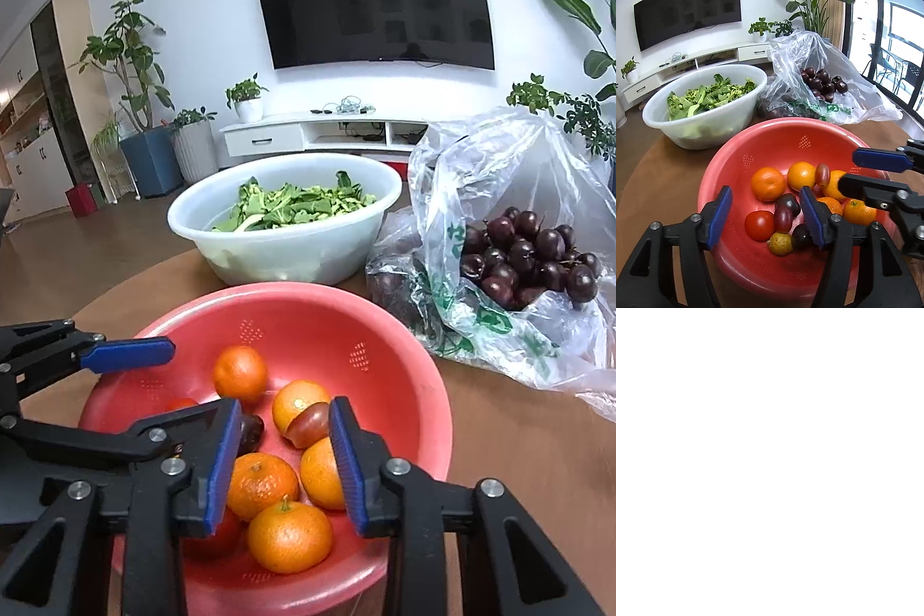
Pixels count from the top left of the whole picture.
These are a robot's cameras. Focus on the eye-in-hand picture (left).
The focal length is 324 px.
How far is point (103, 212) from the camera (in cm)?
241.9
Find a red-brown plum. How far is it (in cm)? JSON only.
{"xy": [308, 425], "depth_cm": 15.7}
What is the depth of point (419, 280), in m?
0.24
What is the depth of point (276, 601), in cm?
8.4
